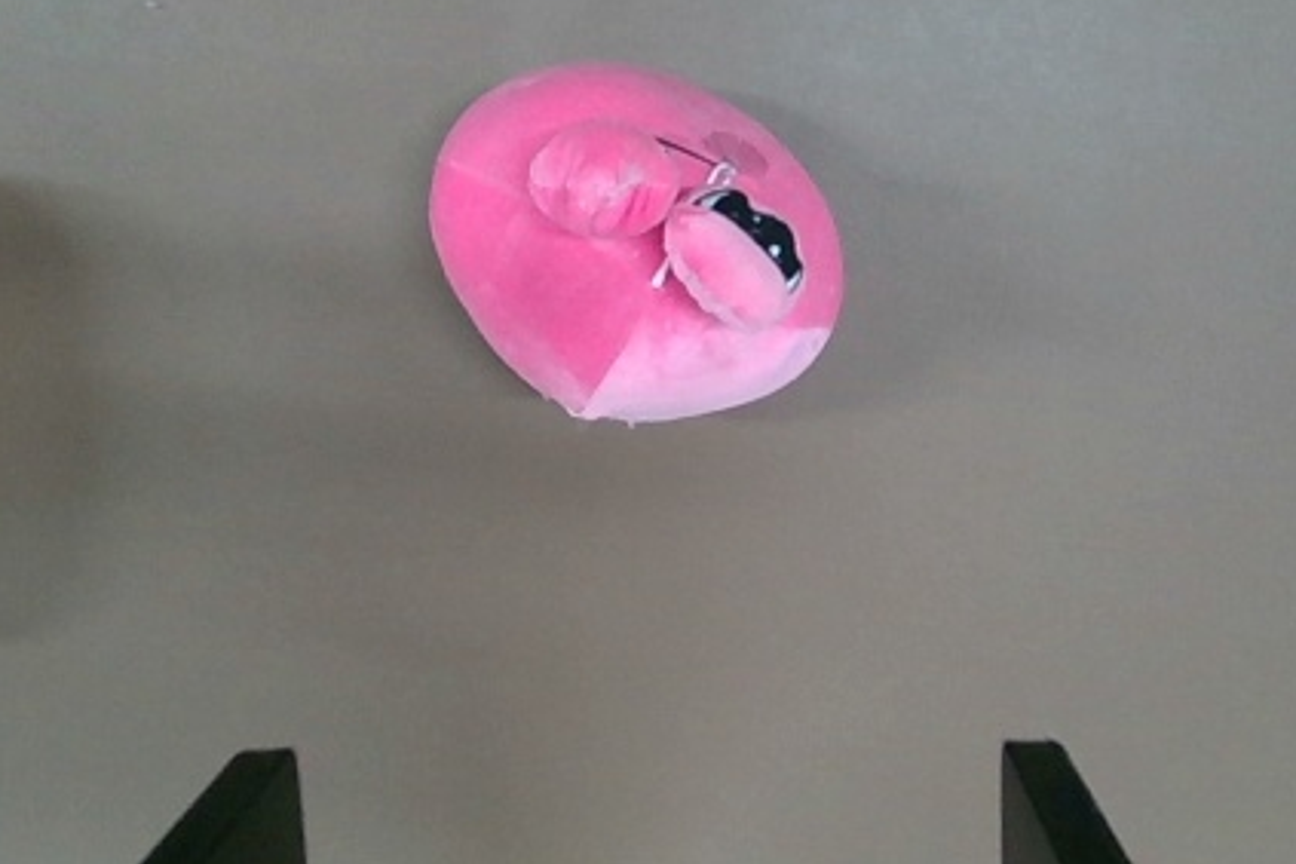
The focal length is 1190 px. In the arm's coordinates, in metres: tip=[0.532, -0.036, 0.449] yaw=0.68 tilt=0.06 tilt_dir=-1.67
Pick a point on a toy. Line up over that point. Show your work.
Toy: pixel (635, 249)
Spot straight below the gripper: (732, 357)
Offset right in the image ≈ -0.034 m
Offset up in the image ≈ 0.047 m
Image right, in the arm's axes = (cos(yaw), sin(yaw)) = (cos(0.68), sin(0.68)) = (0.778, 0.629)
Image up, in the arm's axes = (-sin(yaw), cos(yaw)) = (-0.629, 0.778)
Move = offset right × image right + offset up × image up = -0.034 × (0.778, 0.629) + 0.047 × (-0.629, 0.778) = (-0.056, 0.015) m
Goal = tip + move = (0.532, -0.036) + (-0.056, 0.015) = (0.476, -0.021) m
Length of the move = √((-0.056)² + 0.015²) = 0.058 m
Lined up before the move (within 0.02 m)? 0.058 ≥ 0.02, so no
